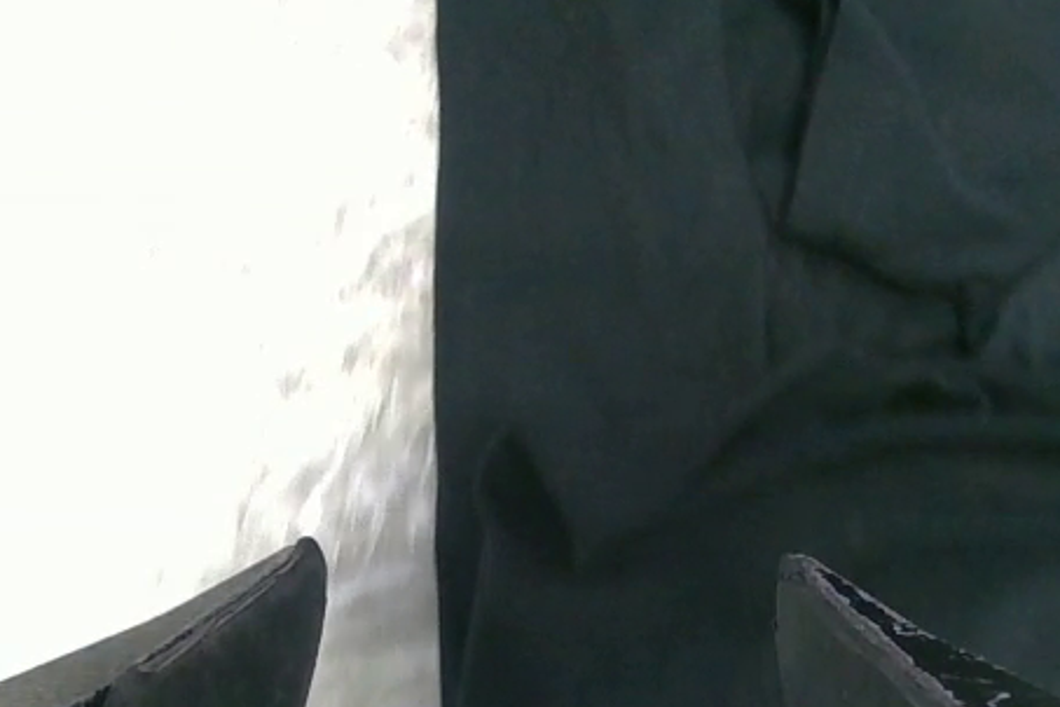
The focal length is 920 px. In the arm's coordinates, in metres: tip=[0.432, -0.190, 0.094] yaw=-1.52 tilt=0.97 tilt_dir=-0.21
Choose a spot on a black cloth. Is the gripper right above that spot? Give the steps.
Black cloth: at (834, 197)
Going straight down, the gripper lands at: (449, 548)
Gap right in the picture ≈ 0.097 m
Gap up in the picture ≈ 0.092 m
Picture right, in the arm's axes = (cos(yaw), sin(yaw)) = (cos(-1.52), sin(-1.52)) = (0.051, -0.999)
Picture up, in the arm's axes = (-sin(yaw), cos(yaw)) = (0.999, 0.051)
Move = gap right × picture right + gap up × picture up = 0.097 × (0.051, -0.999) + 0.092 × (0.999, 0.051) = (0.097, -0.092) m
New position = tip + move = (0.432, -0.190) + (0.097, -0.092) = (0.529, -0.282) m
Length of the move = √(0.097² + (-0.092)²) = 0.134 m
Lined up (within 0.02 m)? 0.134 ≥ 0.02, so no
